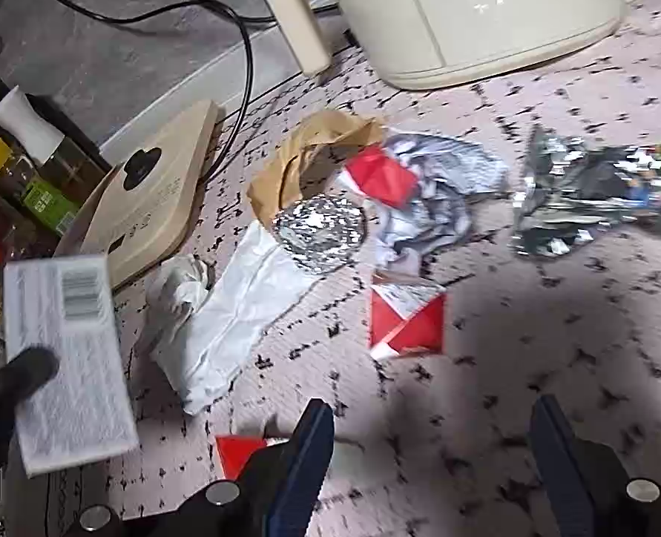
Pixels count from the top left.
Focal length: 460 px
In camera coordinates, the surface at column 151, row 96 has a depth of 51.3 cm.
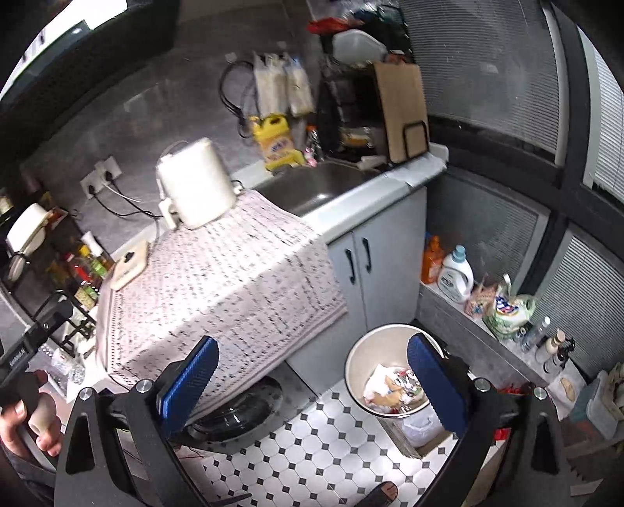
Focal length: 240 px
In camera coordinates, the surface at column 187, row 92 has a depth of 62.1 cm.
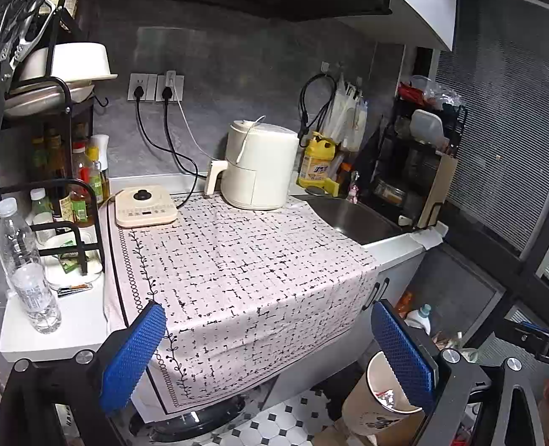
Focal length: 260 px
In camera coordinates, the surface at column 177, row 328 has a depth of 38.0 cm.
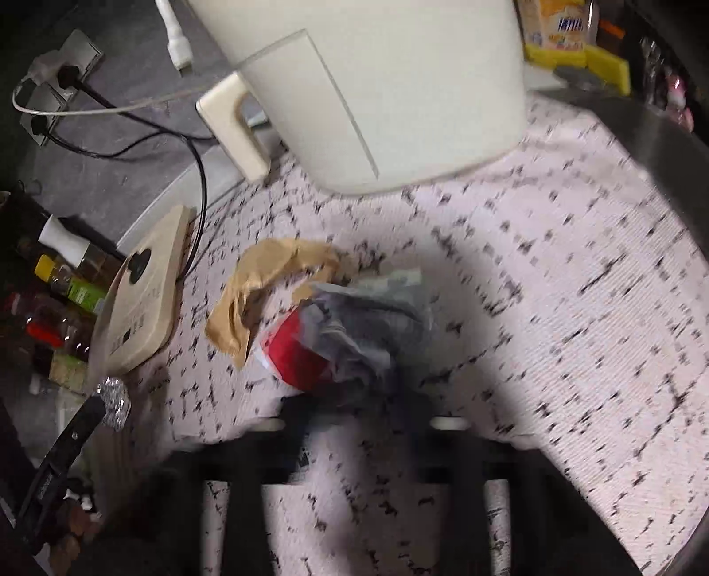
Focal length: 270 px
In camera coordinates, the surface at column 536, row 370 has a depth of 11.2 cm.
